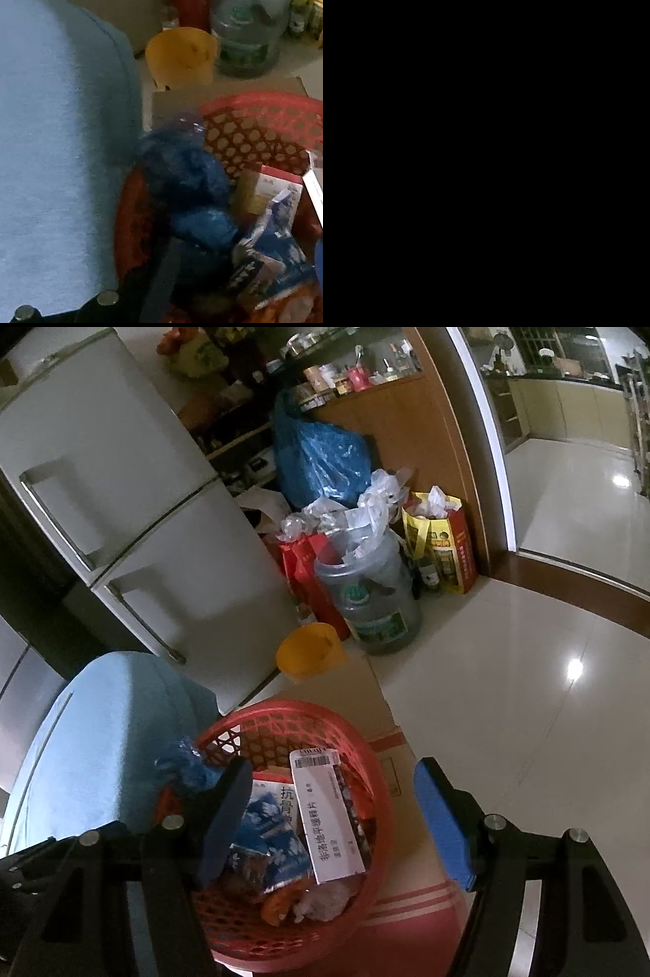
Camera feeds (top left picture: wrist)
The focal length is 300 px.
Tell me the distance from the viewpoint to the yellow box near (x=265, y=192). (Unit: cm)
23 cm

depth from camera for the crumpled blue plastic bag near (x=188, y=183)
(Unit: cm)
22 cm

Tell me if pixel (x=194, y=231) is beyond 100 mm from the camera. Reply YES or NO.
YES

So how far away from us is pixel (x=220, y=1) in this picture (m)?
0.76 m

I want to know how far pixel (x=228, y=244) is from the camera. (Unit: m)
0.21 m

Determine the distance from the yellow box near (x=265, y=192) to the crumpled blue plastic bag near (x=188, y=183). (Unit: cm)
7 cm

